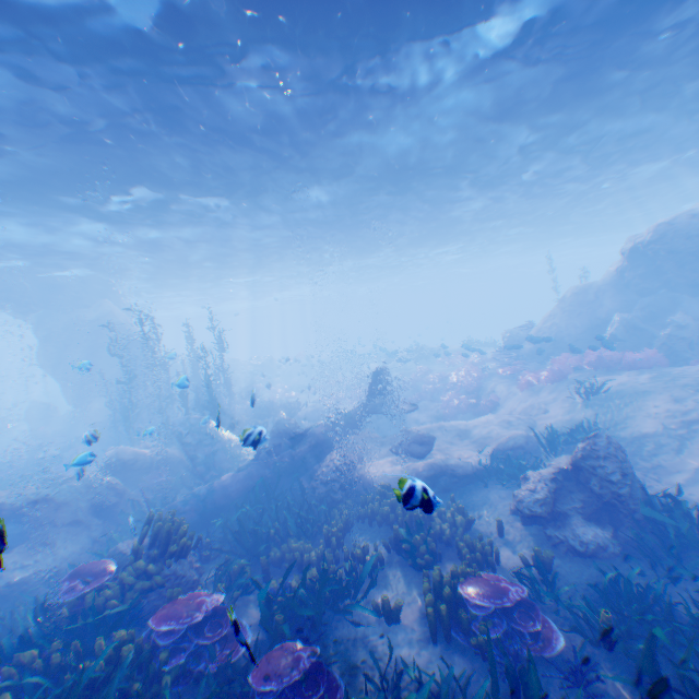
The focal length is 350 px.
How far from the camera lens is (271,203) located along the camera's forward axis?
18.5m

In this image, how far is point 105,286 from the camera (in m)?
29.7

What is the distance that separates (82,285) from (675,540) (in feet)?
117

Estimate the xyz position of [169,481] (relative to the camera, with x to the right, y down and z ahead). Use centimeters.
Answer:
(-745, 546, 1450)

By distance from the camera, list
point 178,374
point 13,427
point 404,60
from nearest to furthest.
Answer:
point 404,60 < point 178,374 < point 13,427

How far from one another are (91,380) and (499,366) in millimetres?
29966

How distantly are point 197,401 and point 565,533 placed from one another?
20.0 meters

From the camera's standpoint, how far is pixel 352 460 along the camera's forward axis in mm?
12523

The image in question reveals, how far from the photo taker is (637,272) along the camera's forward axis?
19.0 meters

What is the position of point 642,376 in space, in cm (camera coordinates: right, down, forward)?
(1182, 108, 1409)

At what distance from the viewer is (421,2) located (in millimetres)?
8031

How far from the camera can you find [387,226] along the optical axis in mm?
25984

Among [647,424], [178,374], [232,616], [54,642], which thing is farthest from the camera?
[178,374]

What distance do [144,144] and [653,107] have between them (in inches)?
776

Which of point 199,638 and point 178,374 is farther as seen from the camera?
point 178,374

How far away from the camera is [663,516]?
7.27 metres

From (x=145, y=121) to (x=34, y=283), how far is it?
2188 centimetres

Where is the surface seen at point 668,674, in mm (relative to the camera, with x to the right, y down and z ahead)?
(4542, 4619, 4969)

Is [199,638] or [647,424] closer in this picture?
[199,638]

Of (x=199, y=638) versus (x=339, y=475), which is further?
(x=339, y=475)

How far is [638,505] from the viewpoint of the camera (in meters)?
7.43

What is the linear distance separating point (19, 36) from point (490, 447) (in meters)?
17.0

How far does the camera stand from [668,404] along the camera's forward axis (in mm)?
11359
